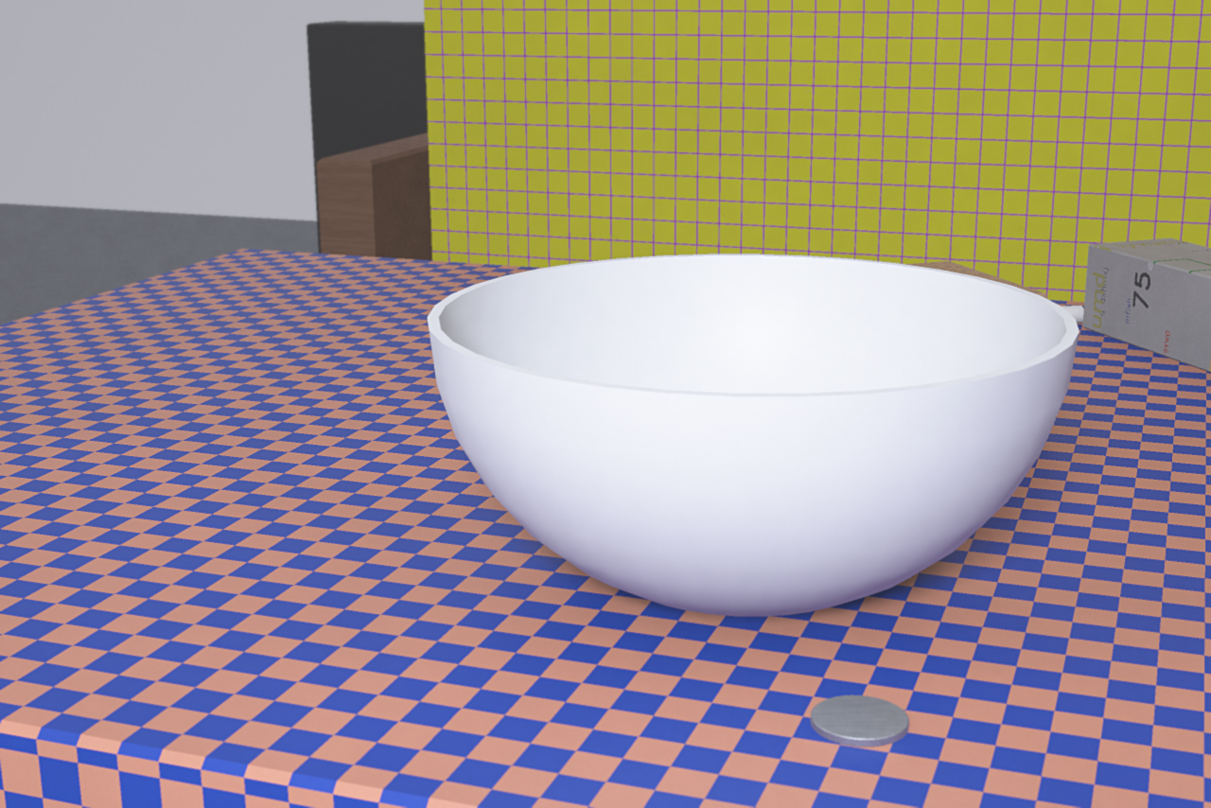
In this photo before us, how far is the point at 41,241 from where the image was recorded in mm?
5406

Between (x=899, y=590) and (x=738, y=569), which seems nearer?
(x=738, y=569)

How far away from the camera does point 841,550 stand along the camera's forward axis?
0.378m

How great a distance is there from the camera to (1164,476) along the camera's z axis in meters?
0.528

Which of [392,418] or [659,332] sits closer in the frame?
[659,332]

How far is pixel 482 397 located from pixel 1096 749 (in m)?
0.160

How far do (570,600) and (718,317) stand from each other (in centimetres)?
12.6

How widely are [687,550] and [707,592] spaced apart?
0.021m

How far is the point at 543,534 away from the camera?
1.341 ft

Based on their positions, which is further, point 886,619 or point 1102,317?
point 1102,317

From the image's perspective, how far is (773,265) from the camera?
20.22 inches

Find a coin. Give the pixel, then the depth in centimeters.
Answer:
(859, 721), 35.8 centimeters

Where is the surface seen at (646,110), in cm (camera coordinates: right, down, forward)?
(2.8, -20.2, 112.0)

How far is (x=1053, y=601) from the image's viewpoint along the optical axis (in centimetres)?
42.8

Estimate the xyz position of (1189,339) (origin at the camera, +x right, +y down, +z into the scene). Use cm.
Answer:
(23.8, -2.6, 66.4)

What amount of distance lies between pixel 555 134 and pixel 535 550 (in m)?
0.719

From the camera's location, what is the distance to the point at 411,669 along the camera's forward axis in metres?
0.390

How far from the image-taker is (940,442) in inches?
14.45
